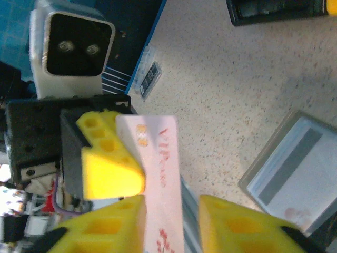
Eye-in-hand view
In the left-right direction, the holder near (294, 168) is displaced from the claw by 11.5 centimeters to the right.
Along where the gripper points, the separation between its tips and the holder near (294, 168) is 8.5 centimeters.
